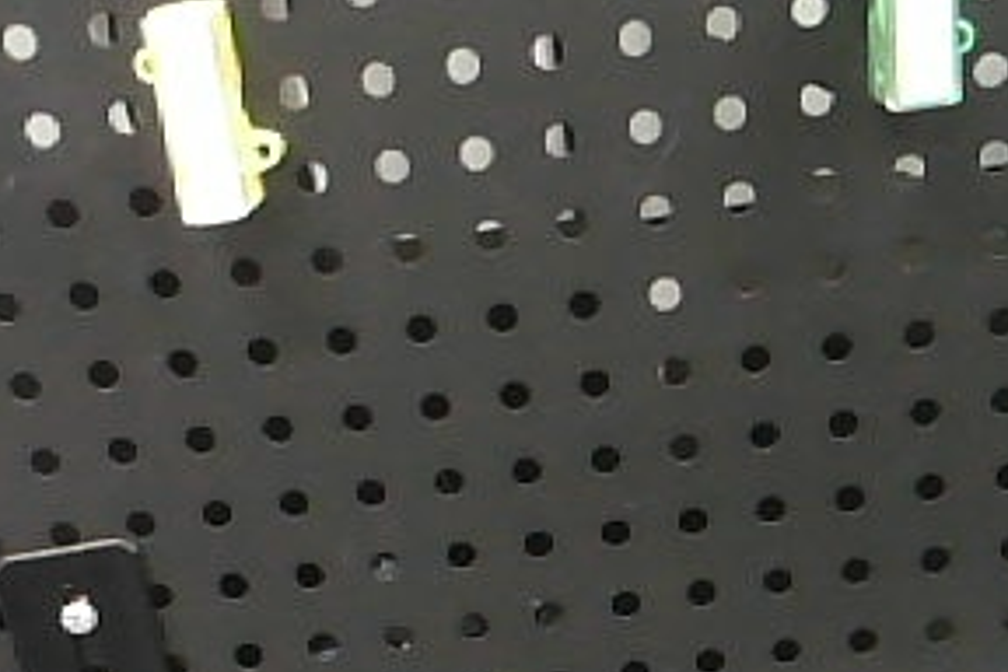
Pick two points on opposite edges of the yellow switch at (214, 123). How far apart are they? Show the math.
Physical span ≈ 3.8 cm
Edges: (178, 4), (243, 218)
Span in the image = √((243 - 178)² + (218 - 4)²) = 224 px
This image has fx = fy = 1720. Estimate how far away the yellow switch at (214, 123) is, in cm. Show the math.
Depth = focal length · physical span / span in the image = 1720 · 3.8 / 224 = 29.2 cm
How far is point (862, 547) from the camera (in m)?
0.352
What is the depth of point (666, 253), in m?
0.332
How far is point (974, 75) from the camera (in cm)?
32.1
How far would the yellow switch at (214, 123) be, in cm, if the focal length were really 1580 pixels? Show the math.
Depth = focal length · physical span / span in the image = 1580 · 3.8 / 224 = 26.8 cm
